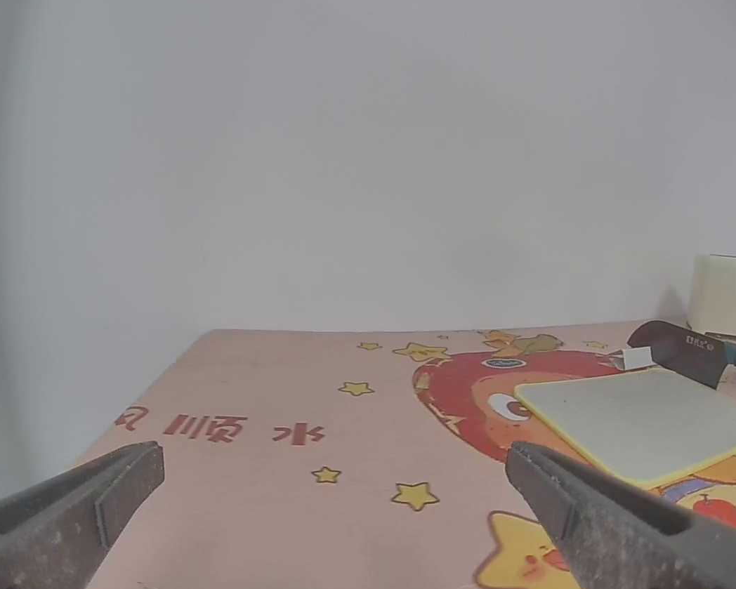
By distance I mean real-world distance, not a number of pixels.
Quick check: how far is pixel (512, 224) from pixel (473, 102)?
23.8 cm
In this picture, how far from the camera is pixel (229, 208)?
57.3 cm
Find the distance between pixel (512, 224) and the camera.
66.5 cm
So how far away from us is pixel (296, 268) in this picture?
60.8 cm
